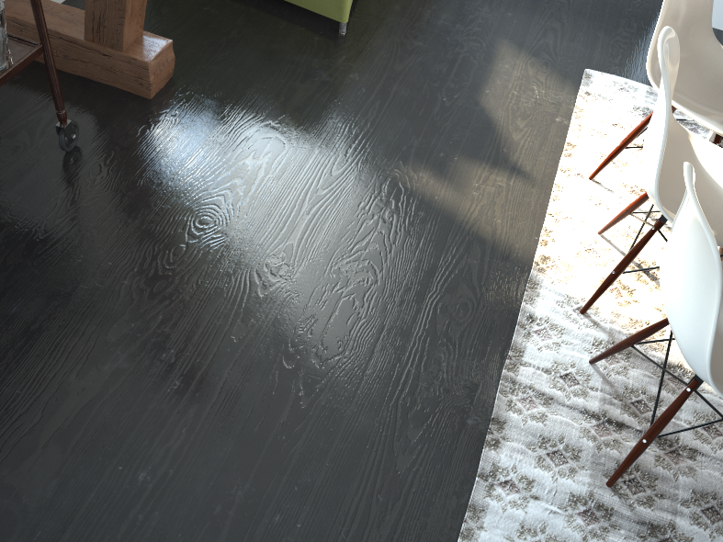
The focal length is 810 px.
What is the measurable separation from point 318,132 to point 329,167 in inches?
7.6

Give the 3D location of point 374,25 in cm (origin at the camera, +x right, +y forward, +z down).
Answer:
(5, 345, -104)

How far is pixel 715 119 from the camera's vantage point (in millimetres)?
2520

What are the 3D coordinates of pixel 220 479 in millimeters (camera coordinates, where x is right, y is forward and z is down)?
(-331, 1911, 487)

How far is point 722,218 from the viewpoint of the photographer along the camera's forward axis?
222cm

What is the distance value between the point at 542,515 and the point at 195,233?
1262 mm

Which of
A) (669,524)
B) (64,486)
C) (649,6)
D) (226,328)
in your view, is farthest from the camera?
(649,6)

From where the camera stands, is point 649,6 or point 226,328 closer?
point 226,328

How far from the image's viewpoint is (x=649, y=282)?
2.59 meters

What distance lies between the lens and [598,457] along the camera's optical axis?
6.90ft

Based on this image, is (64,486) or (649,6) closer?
(64,486)

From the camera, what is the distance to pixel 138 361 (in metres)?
2.10

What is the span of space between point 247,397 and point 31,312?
2.06 ft

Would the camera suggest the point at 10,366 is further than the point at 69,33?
No

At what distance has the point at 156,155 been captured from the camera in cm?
267

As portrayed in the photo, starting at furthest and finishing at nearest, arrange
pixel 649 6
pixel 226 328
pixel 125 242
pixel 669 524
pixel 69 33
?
pixel 649 6 → pixel 69 33 → pixel 125 242 → pixel 226 328 → pixel 669 524

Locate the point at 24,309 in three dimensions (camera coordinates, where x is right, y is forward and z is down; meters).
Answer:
(-0.90, 2.16, 0.10)

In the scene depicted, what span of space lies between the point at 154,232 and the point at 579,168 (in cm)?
152

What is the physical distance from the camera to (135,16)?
2.74 metres

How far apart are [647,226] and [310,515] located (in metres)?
1.58

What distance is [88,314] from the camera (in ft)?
7.15

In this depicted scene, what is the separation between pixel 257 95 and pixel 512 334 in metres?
1.32

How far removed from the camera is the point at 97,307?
2201mm
